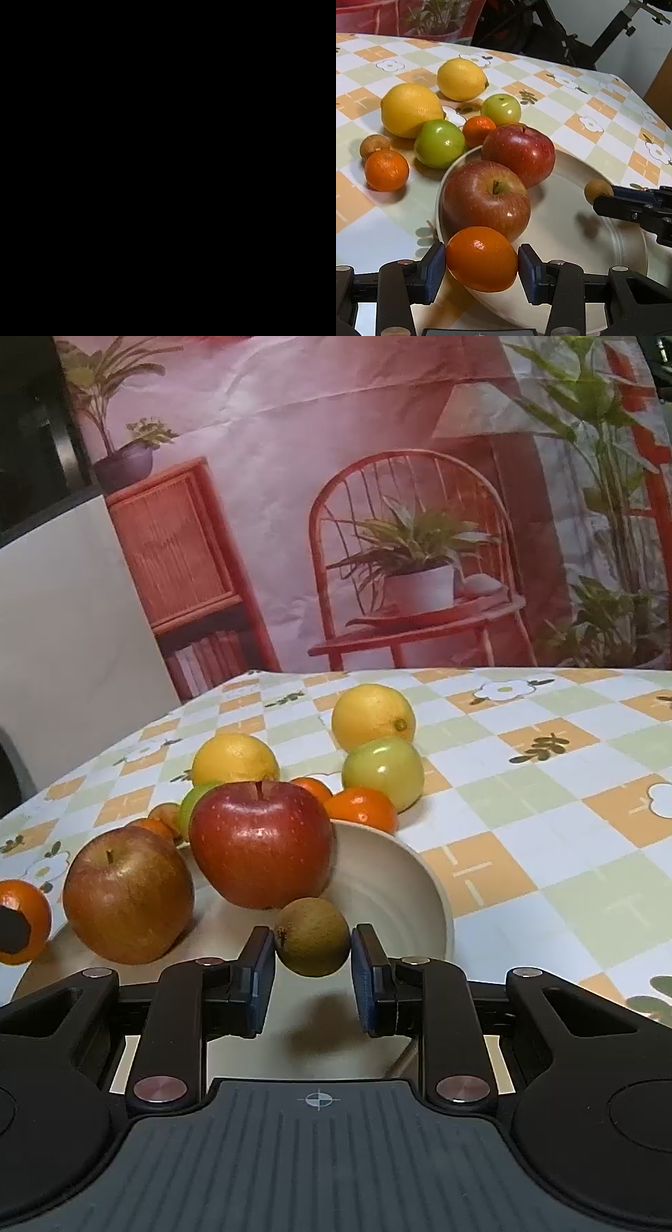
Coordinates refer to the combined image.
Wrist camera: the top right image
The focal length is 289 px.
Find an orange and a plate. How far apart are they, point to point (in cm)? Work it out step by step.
Orange: at (480, 258), depth: about 13.6 cm
Plate: at (620, 240), depth: about 25.9 cm
Gap in the image plane: about 14.1 cm
Depth gap = 25.9 - 13.6 = 12.3 cm
Distance = sqrt(gap in the image plane^2 + depth gap^2) = sqrt(14.1^2 + 12.3^2) = 18.7 cm
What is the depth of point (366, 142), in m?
0.249
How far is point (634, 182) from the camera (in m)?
0.350
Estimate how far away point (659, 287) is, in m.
0.075
